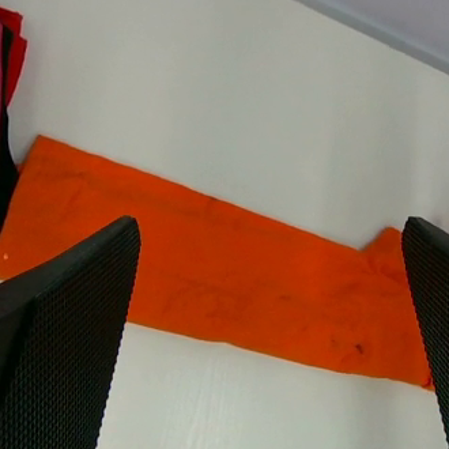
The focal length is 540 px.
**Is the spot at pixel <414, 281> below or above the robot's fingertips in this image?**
below

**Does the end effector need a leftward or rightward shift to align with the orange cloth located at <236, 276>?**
left

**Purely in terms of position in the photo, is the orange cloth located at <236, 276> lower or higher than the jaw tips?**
lower

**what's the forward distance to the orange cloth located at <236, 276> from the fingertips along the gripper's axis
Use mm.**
around 185 millimeters

